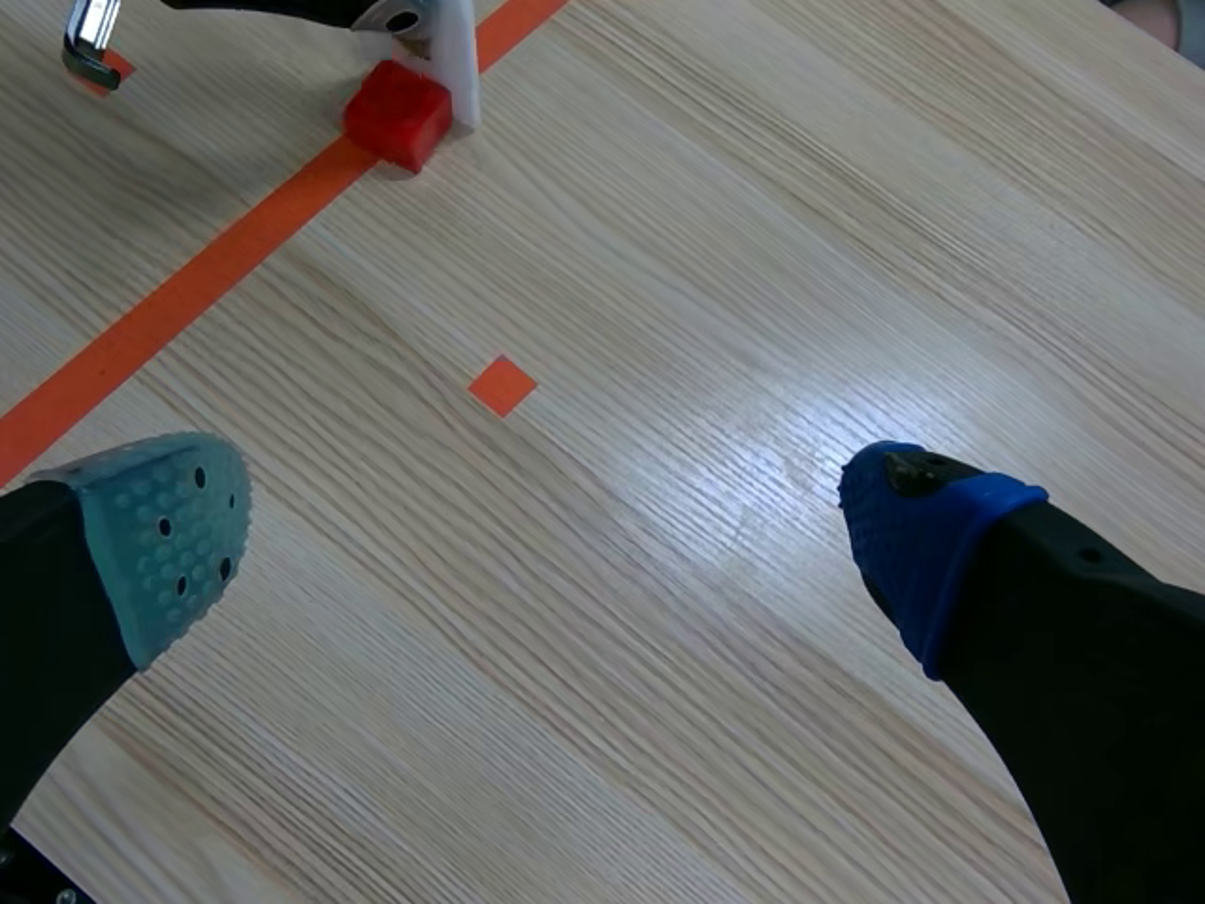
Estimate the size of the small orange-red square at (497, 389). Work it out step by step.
True size ~ 2.0 cm
Edge pixels: (483, 404), (518, 370)
Size in the image = sqrt((518 - 483)**2 + (404 - 370)**2) = 49 px
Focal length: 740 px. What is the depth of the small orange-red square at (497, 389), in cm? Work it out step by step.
Distance = focal length * true size / size in the image = 740 * 2.0 / 49 = 30.2 cm
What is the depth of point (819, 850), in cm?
26.4
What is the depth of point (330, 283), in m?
0.29
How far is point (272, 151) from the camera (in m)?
0.31
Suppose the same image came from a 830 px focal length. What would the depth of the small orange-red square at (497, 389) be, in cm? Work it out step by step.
Distance = focal length * true size / size in the image = 830 * 2.0 / 49 = 33.9 cm
